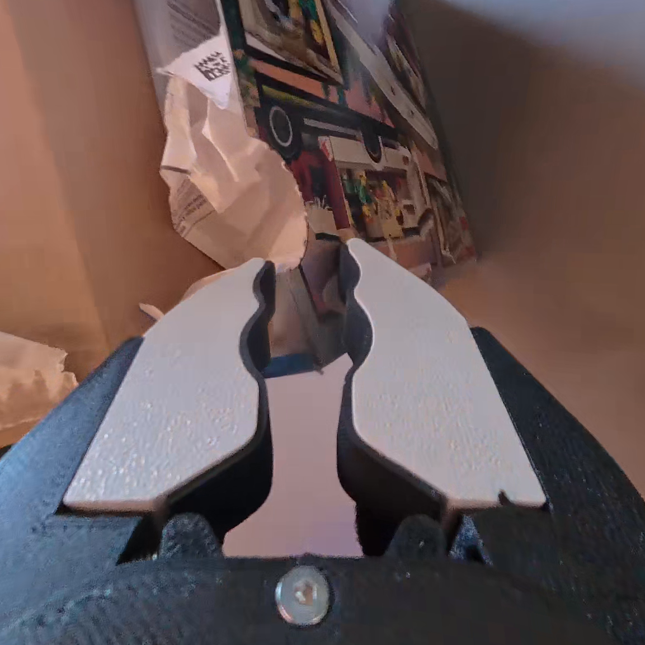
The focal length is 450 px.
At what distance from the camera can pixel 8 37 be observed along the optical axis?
135 mm

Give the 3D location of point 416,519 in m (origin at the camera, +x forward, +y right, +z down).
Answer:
(0.063, 0.012, 0.026)

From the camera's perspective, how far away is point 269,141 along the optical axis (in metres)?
0.121

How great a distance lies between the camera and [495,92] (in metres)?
0.309

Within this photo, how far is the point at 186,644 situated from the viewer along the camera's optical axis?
48 millimetres

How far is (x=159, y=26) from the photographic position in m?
0.174

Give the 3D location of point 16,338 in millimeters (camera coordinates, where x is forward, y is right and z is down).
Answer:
(130, -91, 4)

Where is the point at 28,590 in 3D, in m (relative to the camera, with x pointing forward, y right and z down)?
(0.055, -0.035, 0.031)

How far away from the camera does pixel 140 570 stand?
0.053 meters

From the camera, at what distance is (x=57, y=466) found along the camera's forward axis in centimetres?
6.8

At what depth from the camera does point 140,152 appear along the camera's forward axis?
0.545 ft

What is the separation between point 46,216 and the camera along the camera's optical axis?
13.6 cm
